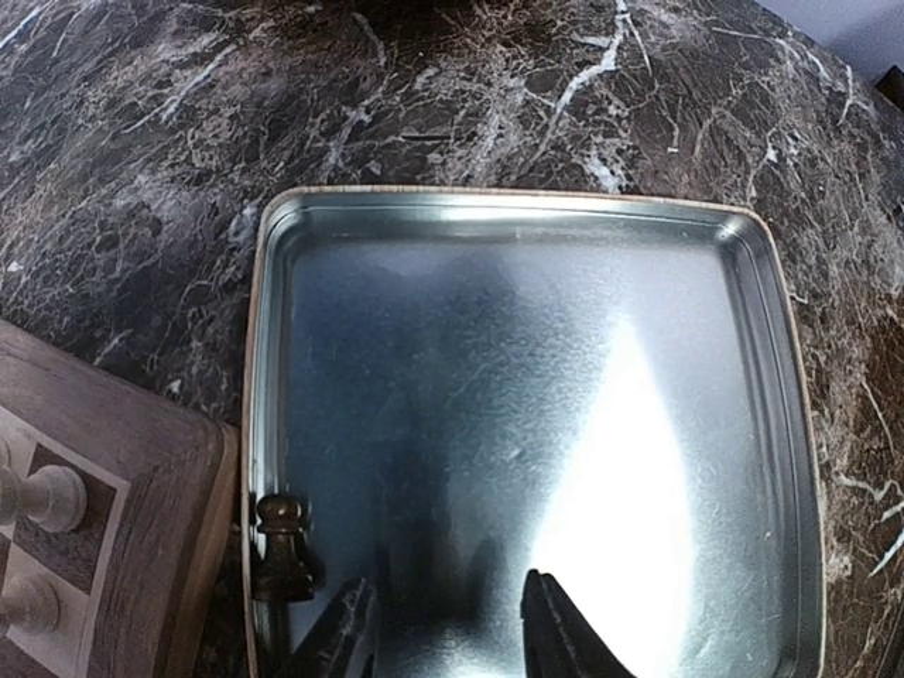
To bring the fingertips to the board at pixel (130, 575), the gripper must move 0.08 m left, 0.00 m down and 0.00 m back.
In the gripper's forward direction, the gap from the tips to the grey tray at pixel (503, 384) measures 0.05 m.
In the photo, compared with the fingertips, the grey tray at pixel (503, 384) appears higher.
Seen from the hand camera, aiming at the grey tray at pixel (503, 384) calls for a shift up.
